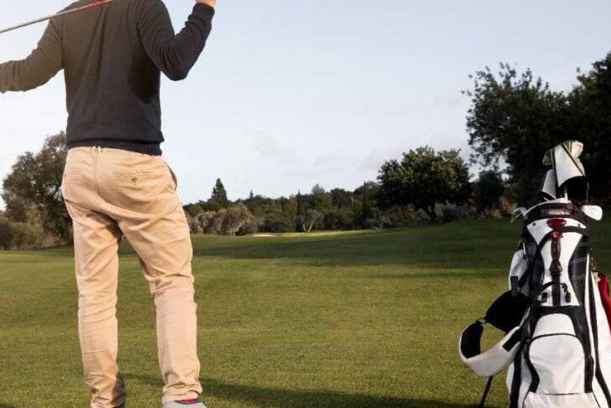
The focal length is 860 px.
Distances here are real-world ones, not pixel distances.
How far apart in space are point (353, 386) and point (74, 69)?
373 centimetres

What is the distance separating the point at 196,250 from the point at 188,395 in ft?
110

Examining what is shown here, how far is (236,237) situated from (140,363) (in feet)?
166

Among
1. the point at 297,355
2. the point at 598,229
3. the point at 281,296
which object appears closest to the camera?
the point at 297,355

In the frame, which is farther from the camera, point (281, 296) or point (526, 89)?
point (526, 89)

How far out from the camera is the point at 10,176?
7163 cm

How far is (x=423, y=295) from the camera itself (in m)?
19.7

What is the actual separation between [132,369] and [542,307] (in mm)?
5679

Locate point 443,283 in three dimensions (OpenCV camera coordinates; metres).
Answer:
(3.45, 1.99, 21.67)

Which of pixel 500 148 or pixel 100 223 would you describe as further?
pixel 500 148

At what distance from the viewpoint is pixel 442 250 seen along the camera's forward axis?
98.8 feet

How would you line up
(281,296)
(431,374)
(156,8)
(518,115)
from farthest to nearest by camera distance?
(518,115), (281,296), (431,374), (156,8)

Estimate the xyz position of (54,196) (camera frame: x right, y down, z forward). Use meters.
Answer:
(-21.20, -0.64, 72.63)

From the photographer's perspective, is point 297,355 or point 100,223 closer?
point 100,223

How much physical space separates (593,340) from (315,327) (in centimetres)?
985

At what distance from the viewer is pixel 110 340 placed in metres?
5.14

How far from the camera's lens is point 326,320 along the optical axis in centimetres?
1610

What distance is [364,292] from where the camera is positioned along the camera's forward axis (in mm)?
20663

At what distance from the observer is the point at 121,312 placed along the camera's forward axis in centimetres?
1974

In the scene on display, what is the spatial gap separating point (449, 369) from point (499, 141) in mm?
58633

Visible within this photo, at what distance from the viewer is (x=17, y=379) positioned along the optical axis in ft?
29.0

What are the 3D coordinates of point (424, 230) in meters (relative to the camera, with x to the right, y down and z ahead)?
(5.99, 1.34, 43.41)

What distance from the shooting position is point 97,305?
514 cm
